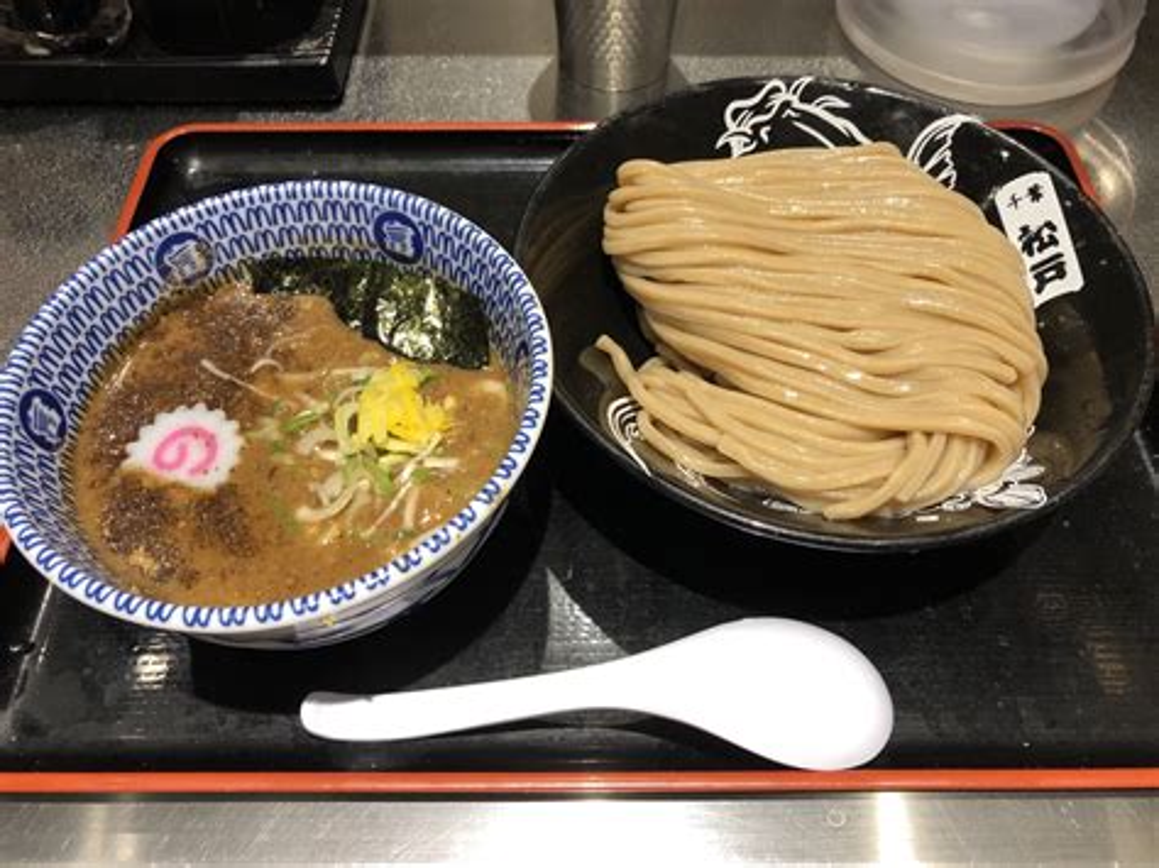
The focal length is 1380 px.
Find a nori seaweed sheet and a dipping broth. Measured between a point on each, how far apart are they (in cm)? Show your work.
Nori seaweed sheet: pixel (387, 306), depth: about 44.8 cm
Dipping broth: pixel (275, 451), depth: about 42.0 cm
Difference across the image: about 5.5 cm
Depth difference = 44.8 - 42.0 = 2.8 cm
Total distance = sqrt(difference across the image^2 + depth difference^2) = sqrt(5.5^2 + 2.8^2) = 6.2 cm
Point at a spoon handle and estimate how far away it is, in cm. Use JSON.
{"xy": [463, 705], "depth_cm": 39.4}
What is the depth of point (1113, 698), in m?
0.411
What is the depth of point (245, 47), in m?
0.585
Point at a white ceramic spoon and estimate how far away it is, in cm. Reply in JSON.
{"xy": [673, 683], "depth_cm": 39.6}
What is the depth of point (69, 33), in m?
0.584
